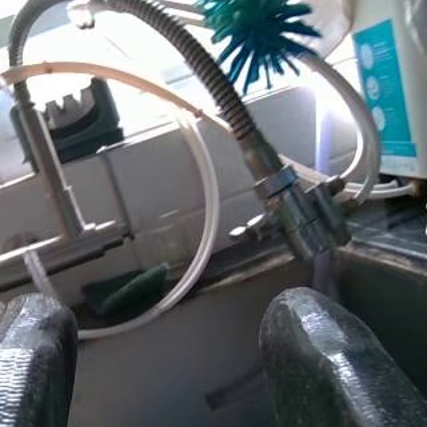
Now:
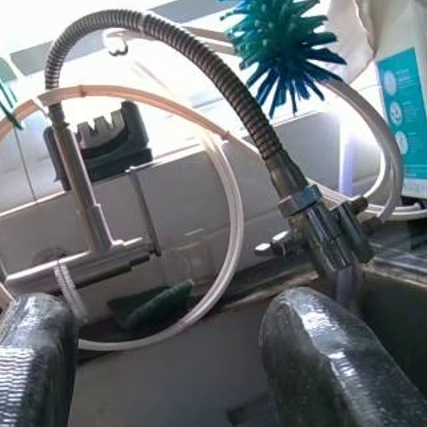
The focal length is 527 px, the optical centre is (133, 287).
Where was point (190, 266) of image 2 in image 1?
[165, 249]
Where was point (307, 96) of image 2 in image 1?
[282, 72]
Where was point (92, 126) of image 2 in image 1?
[61, 104]
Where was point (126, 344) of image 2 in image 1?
[101, 332]
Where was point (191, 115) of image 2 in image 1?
[163, 92]
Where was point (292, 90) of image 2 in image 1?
[266, 65]
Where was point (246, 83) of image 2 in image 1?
[218, 58]
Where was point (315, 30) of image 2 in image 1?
[289, 1]
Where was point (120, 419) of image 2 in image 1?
[97, 407]
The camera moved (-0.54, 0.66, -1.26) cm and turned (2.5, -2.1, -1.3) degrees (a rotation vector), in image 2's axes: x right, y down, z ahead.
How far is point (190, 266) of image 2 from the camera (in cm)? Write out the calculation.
In image 1: (165, 249)
Lens distortion: small
Corrected for the turn = (165, 249) rotated by (-2.5, 2.1, 1.3) degrees = (185, 273)
Disparity in y = 273 - 266 = 7 px, too small to triangulate
Estimated depth ~ 48.1 cm
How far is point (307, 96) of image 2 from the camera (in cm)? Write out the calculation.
In image 1: (282, 72)
Lens distortion: small
Corrected for the turn = (282, 72) rotated by (-2.5, 2.1, 1.3) degrees = (305, 100)
Disparity in y = 100 - 96 = 4 px, too small to triangulate
Estimated depth ~ 31.6 cm
